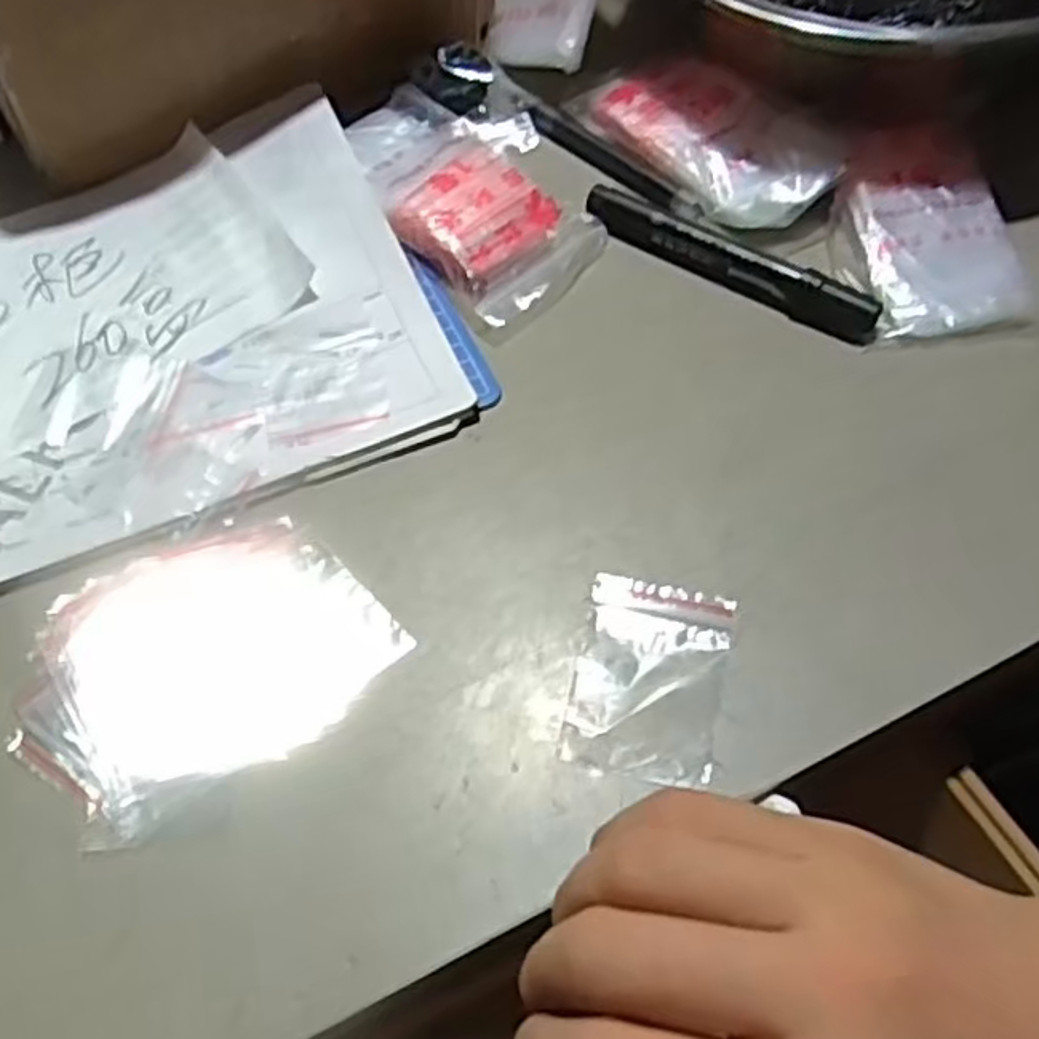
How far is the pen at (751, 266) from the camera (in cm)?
40.1
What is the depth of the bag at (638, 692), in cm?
31.9
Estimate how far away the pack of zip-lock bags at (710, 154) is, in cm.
42.7
